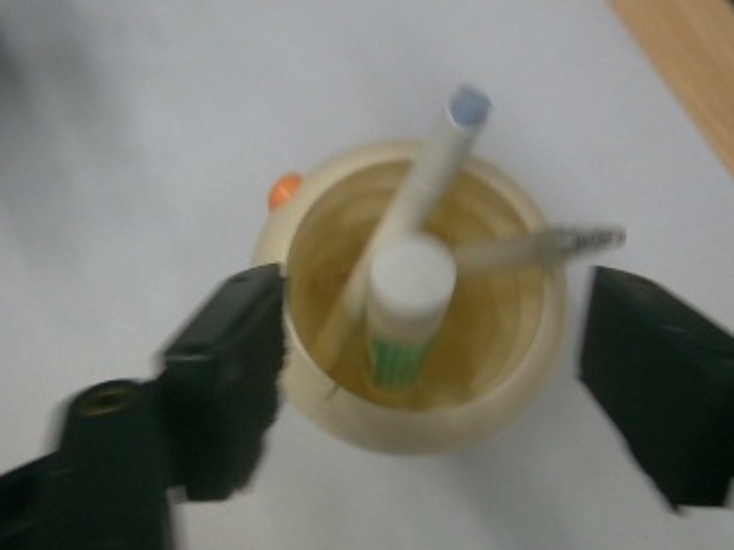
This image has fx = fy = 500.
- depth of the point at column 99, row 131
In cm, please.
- 26.2 cm.
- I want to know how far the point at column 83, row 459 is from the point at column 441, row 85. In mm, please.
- Close to 263 mm.
